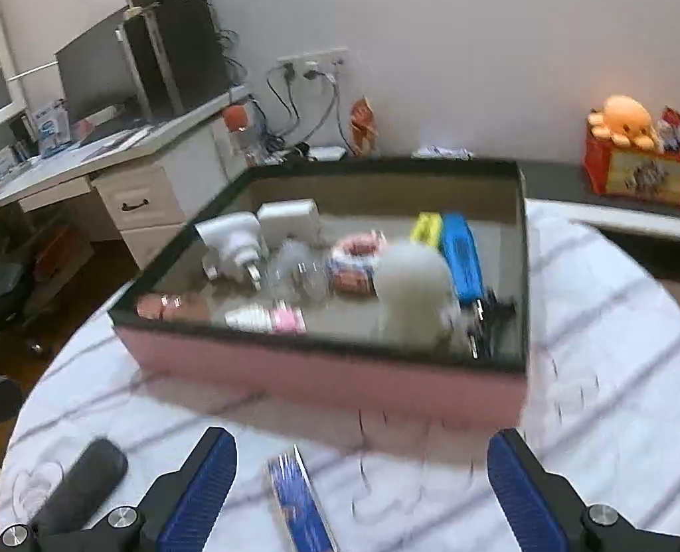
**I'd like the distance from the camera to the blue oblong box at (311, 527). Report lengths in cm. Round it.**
~17 cm

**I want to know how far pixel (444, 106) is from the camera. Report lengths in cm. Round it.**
~119 cm

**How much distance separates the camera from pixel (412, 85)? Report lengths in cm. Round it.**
~118 cm

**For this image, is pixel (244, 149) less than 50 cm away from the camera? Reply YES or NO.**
NO

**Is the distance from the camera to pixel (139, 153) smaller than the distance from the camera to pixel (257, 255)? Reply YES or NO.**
NO

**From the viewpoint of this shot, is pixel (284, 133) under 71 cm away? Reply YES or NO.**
NO

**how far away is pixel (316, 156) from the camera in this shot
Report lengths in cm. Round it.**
~134 cm

